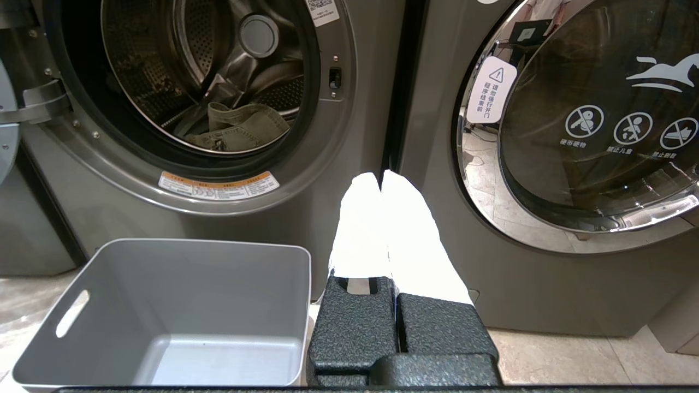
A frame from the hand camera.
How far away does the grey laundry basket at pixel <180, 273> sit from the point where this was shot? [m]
0.701 m
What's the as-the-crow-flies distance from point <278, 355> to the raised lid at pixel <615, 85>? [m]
I'd need a view that shows the raised lid, and this one doesn't.
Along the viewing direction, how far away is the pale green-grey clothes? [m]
0.802 m
